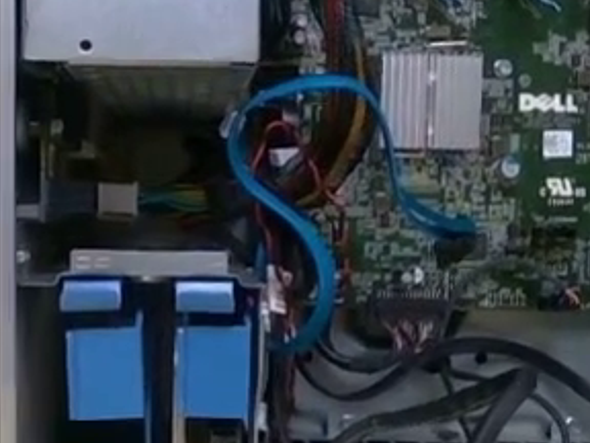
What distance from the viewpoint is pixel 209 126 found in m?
0.348

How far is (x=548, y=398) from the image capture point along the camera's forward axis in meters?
0.395

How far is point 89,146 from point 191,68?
6.1 cm

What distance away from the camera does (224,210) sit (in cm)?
30.8

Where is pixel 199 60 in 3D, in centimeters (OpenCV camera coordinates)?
(-2.5, -4.2, 21.5)

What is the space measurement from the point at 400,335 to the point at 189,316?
16.3 centimetres

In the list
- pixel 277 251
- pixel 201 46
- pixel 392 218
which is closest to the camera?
pixel 201 46

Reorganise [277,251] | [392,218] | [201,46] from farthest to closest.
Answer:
[392,218], [277,251], [201,46]

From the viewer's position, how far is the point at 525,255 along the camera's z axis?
38.2 cm

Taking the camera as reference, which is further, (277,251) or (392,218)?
(392,218)

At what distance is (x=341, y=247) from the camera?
1.211 ft

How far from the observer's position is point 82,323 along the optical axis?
22.1 cm

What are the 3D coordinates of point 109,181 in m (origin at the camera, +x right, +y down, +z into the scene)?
(-0.069, -0.015, 0.298)

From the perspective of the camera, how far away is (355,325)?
37.7 centimetres

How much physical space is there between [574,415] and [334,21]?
0.724 feet

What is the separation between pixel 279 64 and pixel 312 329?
0.126 meters

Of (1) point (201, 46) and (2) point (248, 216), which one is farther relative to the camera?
(2) point (248, 216)

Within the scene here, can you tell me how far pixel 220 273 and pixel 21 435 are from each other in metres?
0.072

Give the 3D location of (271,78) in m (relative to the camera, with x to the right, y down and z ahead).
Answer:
(-0.011, -0.059, 0.342)

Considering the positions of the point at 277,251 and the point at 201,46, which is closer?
the point at 201,46

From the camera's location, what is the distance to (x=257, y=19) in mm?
218

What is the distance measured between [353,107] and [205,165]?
77 millimetres

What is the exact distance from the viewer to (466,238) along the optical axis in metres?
0.378
